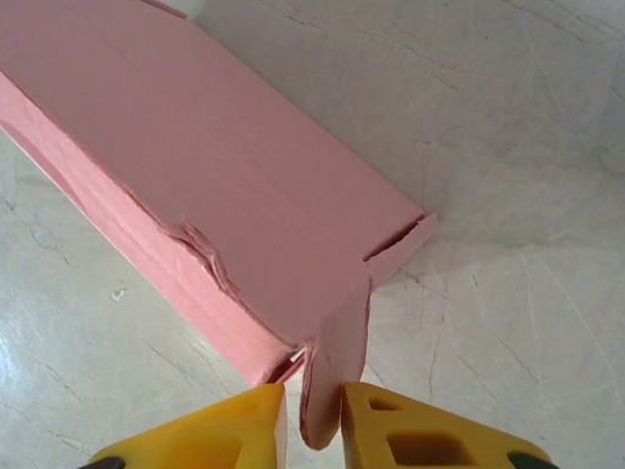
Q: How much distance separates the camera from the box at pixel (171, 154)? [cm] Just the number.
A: 11.0
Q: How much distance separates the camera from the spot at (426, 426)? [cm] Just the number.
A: 7.1
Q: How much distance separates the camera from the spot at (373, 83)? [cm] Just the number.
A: 19.6
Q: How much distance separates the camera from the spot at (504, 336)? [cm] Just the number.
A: 18.7
